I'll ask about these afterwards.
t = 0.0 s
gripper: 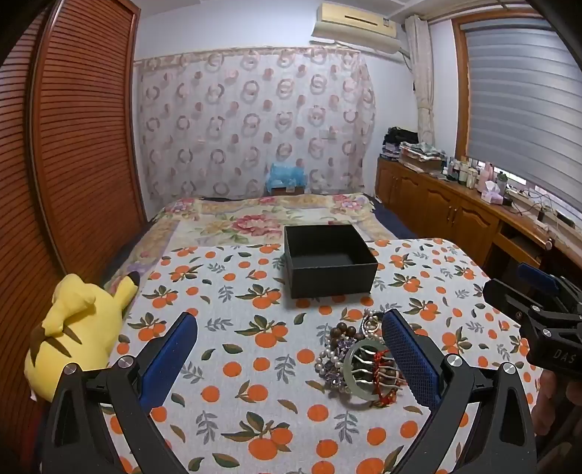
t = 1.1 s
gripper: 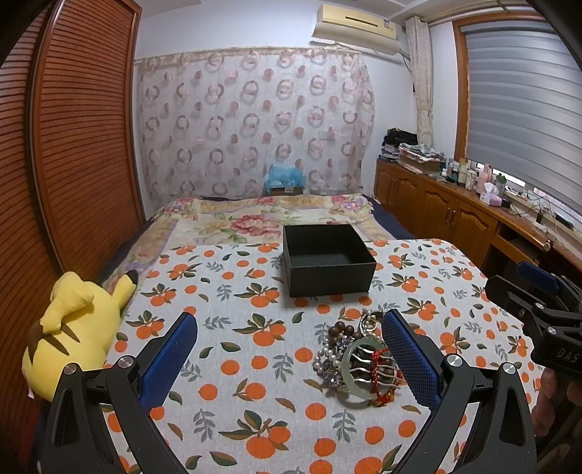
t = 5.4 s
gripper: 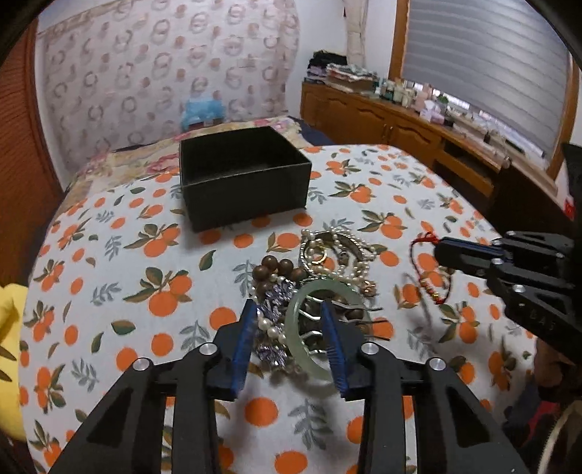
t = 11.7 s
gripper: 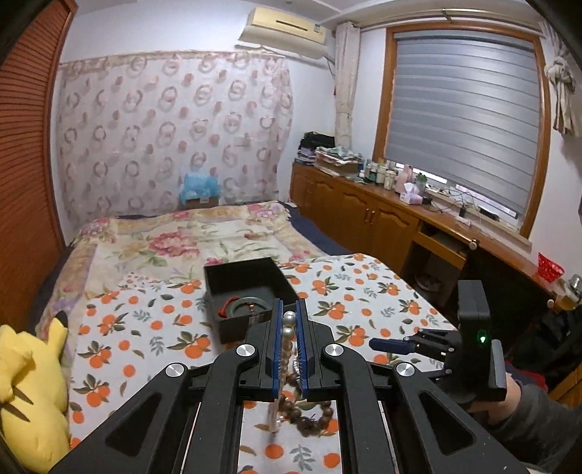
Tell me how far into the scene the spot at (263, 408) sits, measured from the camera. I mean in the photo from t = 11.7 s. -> ~22.1 centimeters
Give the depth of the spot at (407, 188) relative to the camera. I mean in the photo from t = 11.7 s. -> ~140.2 centimeters
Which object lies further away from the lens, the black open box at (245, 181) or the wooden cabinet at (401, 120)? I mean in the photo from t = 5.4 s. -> The wooden cabinet
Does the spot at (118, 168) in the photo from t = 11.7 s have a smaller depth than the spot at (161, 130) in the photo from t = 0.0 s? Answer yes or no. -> Yes
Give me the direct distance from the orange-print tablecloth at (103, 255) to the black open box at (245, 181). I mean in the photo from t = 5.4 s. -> ~17.6 centimeters
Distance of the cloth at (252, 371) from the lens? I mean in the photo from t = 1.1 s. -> ~22.2 centimeters
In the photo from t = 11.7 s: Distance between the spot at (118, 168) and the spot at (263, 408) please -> ~211.7 centimeters
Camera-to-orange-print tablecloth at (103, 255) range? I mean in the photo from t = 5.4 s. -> ~18.7 centimeters
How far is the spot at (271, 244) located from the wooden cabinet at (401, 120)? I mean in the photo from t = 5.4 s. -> ~142.7 centimeters
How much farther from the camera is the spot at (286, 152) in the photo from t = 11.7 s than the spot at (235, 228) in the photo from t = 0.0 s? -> 112.3 centimeters
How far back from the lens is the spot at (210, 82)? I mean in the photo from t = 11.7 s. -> ~161.2 centimeters
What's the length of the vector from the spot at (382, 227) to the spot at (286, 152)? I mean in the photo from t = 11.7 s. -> ~132.4 centimeters
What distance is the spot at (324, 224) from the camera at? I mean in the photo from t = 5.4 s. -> ~24.1 centimeters
